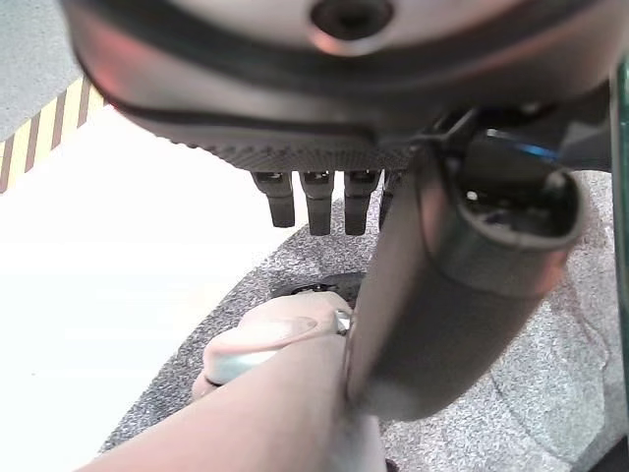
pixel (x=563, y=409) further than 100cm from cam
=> no
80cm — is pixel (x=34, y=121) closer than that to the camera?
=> yes
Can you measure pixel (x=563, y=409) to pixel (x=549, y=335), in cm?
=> 12.5
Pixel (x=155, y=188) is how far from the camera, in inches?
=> 20.5
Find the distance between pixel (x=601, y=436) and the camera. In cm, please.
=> 51.2
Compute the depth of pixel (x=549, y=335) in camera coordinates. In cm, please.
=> 52.8
